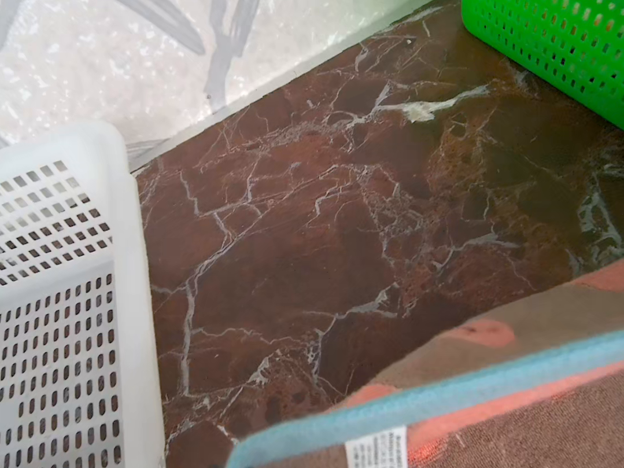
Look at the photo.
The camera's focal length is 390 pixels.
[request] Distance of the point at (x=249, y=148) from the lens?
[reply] About 35.2 cm from the camera.
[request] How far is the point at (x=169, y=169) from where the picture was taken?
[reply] That's 35.1 cm.
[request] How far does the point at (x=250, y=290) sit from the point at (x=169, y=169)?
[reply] About 14.6 cm, straight-line.
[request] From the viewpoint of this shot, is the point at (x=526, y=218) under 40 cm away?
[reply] yes
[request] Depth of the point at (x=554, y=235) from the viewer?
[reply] 28.7 cm.
